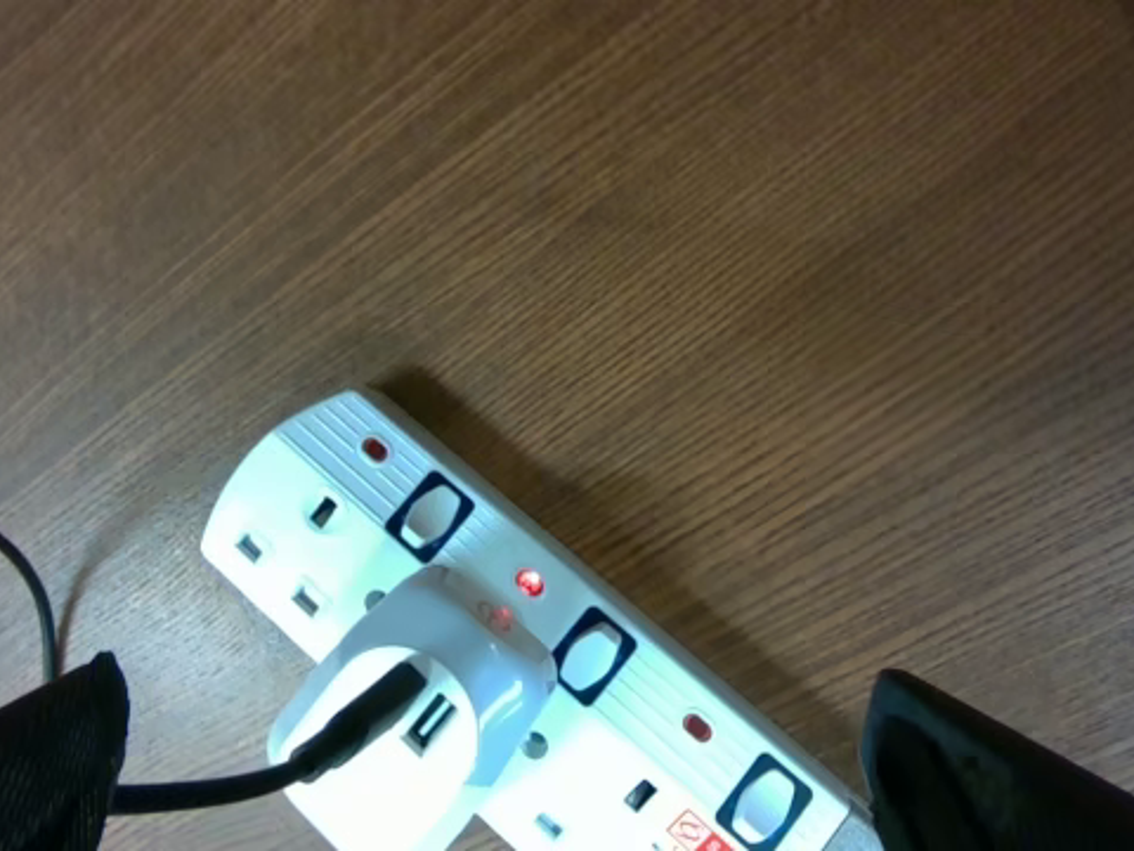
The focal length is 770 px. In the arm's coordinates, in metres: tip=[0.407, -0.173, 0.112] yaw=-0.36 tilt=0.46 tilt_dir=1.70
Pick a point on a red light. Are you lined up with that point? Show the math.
Red light: at (532, 582)
Where the gripper would land: (599, 539)
Error right in the image ~ -0.015 m
Error up in the image ~ -0.009 m
Image right, in the arm's axes = (cos(yaw), sin(yaw)) = (cos(-0.36), sin(-0.36)) = (0.936, -0.352)
Image up, in the arm's axes = (-sin(yaw), cos(yaw)) = (0.352, 0.936)
Move = error right * image right + error up * image up = -0.015 * (0.936, -0.352) + (-0.009) * (0.352, 0.936) = (-0.017, -0.003) m
New position = tip + move = (0.407, -0.173) + (-0.017, -0.003) = (0.390, -0.176) m
Length of the move = sqrt((-0.017)**2 + (-0.003)**2) = 0.017 m
Lined up (within 0.02 m)? 0.017 < 0.02, so yes
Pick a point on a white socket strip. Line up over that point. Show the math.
White socket strip: at (615, 781)
Where the gripper would land: (599, 539)
Error right in the image ~ 0.006 m
Error up in the image ~ -0.056 m
Image right, in the arm's axes = (cos(yaw), sin(yaw)) = (cos(-0.36), sin(-0.36)) = (0.936, -0.352)
Image up, in the arm's axes = (-sin(yaw), cos(yaw)) = (0.352, 0.936)
Move = error right * image right + error up * image up = 0.006 * (0.936, -0.352) + (-0.056) * (0.352, 0.936) = (-0.014, -0.055) m
New position = tip + move = (0.407, -0.173) + (-0.014, -0.055) = (0.393, -0.228) m
Length of the move = sqrt((-0.014)**2 + (-0.055)**2) = 0.057 m
Lined up already (within 0.02 m)? 0.057 >= 0.02, so no
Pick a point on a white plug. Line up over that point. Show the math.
White plug: at (400, 800)
Where the gripper would land: (599, 539)
Error right in the image ~ -0.037 m
Error up in the image ~ -0.049 m
Image right, in the arm's axes = (cos(yaw), sin(yaw)) = (cos(-0.36), sin(-0.36)) = (0.936, -0.352)
Image up, in the arm's axes = (-sin(yaw), cos(yaw)) = (0.352, 0.936)
Move = error right * image right + error up * image up = -0.037 * (0.936, -0.352) + (-0.049) * (0.352, 0.936) = (-0.052, -0.033) m
New position = tip + move = (0.407, -0.173) + (-0.052, -0.033) = (0.355, -0.206) m
Length of the move = sqrt((-0.052)**2 + (-0.033)**2) = 0.062 m
Lined up already (within 0.02 m)? 0.062 >= 0.02, so no
